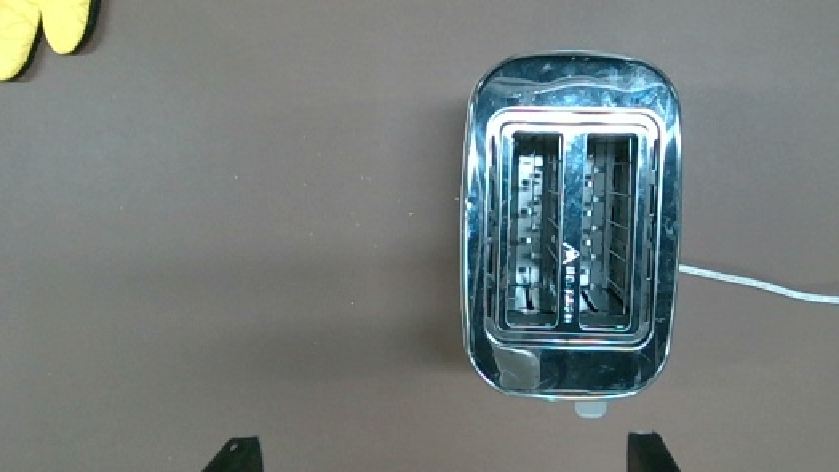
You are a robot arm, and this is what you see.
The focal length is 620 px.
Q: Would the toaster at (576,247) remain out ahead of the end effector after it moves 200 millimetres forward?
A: yep
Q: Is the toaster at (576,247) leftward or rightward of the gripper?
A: right
